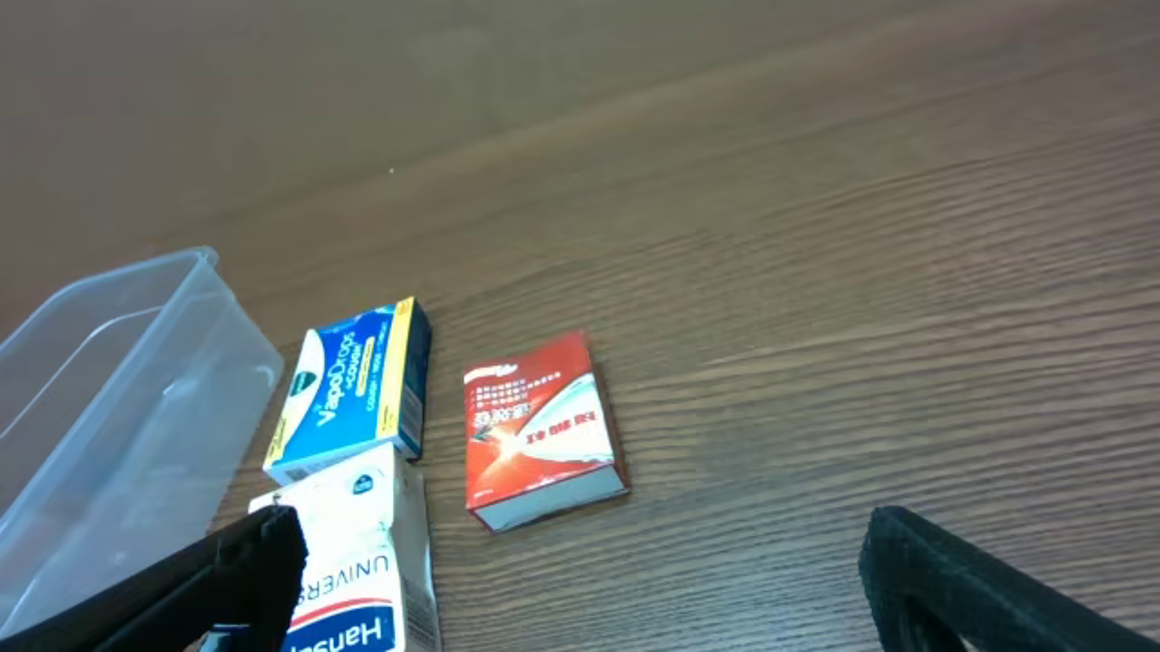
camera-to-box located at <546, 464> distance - 27 cm.
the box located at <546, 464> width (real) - 7 cm.
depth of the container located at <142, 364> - 32 cm.
